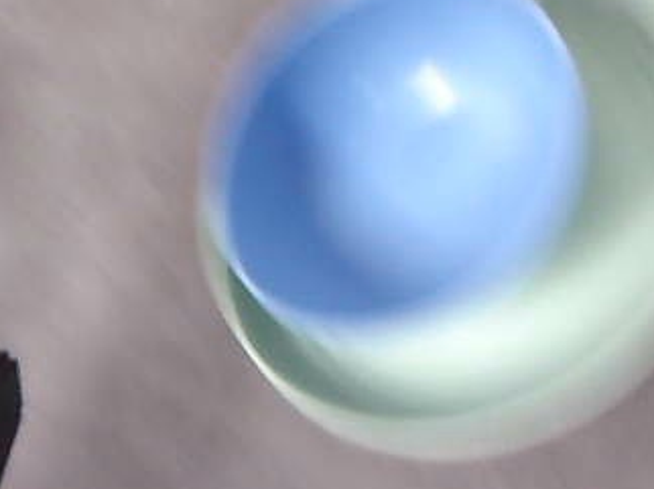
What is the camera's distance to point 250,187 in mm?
347

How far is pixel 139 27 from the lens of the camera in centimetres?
43.7

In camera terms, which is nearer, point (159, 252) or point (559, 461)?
point (559, 461)

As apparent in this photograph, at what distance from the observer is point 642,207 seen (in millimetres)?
305

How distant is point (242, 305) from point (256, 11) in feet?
0.44

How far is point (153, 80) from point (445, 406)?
8.13 inches

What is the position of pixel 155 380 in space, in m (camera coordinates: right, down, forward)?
(-0.071, 0.056, 0.391)

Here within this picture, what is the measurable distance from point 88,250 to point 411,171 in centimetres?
16.2

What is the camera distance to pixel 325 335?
0.35 metres

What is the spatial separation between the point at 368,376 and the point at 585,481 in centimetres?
8.5

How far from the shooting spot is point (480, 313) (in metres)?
0.33

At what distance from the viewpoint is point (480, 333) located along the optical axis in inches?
12.77

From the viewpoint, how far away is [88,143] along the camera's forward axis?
437mm

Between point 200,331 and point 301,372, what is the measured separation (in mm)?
56

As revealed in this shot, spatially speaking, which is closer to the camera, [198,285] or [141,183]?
[198,285]

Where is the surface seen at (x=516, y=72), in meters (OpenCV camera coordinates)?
(0.070, -0.063, 0.330)

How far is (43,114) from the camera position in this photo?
1.499ft

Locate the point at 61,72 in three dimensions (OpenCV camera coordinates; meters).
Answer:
(-0.132, -0.087, 0.457)

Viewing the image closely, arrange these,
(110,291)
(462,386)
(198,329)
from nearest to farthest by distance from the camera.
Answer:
(462,386) → (198,329) → (110,291)

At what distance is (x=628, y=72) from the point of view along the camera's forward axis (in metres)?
0.32

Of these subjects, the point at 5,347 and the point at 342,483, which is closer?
the point at 342,483

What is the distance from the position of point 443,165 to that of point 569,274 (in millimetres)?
63

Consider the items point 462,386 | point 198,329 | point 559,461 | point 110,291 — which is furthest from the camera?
point 110,291
